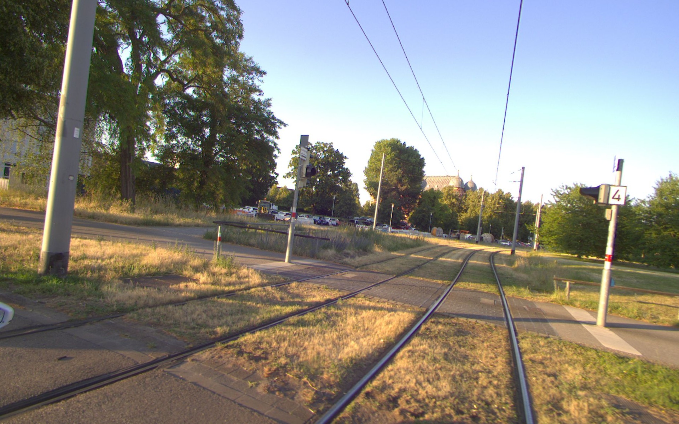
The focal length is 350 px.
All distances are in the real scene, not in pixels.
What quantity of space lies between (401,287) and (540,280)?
8303 millimetres

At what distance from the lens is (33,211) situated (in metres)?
14.1

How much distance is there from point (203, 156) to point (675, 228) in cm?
4139

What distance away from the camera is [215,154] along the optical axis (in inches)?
988

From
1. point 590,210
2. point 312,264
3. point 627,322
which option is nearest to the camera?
point 627,322

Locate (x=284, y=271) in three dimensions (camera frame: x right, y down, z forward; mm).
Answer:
(-1467, 1229, 8969)

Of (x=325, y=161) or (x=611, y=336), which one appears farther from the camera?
(x=325, y=161)

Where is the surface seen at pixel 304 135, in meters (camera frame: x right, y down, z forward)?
(-1.12, -2.56, 10.80)

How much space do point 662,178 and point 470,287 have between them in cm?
3863

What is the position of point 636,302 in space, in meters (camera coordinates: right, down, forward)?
(8.90, 2.37, 10.51)

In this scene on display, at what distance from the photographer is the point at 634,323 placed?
823 centimetres

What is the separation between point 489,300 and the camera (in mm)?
8931

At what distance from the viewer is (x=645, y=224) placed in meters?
33.6

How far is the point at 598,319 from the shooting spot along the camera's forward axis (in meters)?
8.10

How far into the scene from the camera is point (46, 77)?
29.8 feet

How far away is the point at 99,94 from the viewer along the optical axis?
13.4m

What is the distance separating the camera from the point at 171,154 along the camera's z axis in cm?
2338

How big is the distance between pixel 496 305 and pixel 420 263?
777cm

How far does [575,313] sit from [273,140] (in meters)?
24.5

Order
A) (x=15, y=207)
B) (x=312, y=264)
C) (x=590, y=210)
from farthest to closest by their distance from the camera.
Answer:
(x=590, y=210), (x=15, y=207), (x=312, y=264)

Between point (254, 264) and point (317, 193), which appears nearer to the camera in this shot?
point (254, 264)

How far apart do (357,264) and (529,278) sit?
8.18 metres

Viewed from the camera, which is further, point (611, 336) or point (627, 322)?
point (627, 322)
